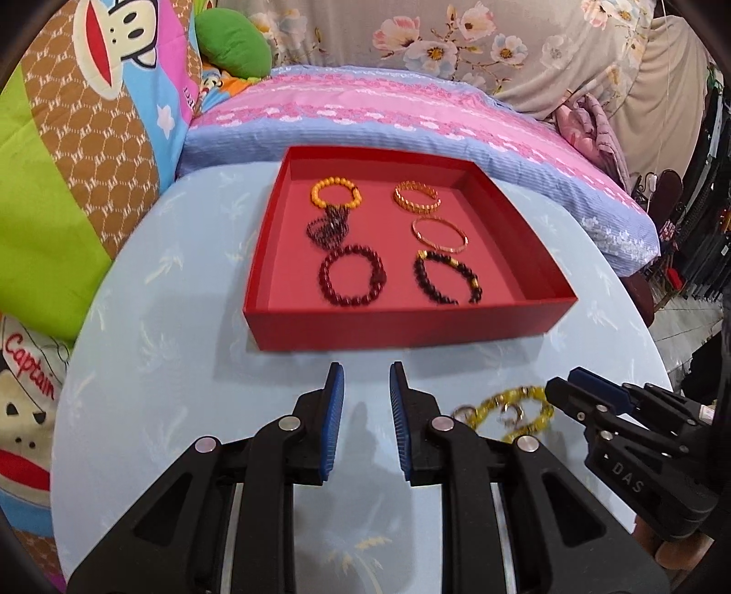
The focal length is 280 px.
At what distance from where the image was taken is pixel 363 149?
0.984ft

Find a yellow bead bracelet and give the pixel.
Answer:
[520,410]

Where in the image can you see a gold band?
(418, 197)

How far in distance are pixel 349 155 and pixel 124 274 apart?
0.927ft

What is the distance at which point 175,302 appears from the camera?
0.193 metres

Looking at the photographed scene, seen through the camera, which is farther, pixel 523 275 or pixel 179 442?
pixel 523 275

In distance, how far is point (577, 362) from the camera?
0.199 m

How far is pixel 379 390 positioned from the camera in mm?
174

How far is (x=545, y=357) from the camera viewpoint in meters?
0.200

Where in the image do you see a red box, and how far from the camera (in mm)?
[402, 322], 163 mm

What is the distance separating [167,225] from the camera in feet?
0.827

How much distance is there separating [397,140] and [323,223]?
0.234 meters

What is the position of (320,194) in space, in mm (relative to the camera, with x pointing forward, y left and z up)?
(303, 52, 116)

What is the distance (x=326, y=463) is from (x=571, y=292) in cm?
21.4

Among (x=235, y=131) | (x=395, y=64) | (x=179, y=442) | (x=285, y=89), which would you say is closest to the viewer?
(x=179, y=442)

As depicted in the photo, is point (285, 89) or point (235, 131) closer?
point (235, 131)

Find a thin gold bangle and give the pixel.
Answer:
(441, 233)

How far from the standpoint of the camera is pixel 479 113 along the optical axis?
67.5 cm

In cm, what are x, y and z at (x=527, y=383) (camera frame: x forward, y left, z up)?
(18.5, -12.5, -6.6)

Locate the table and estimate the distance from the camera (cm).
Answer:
[174,329], 17.9 cm

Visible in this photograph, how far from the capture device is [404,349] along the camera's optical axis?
19.4 cm

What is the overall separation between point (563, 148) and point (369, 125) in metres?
0.789
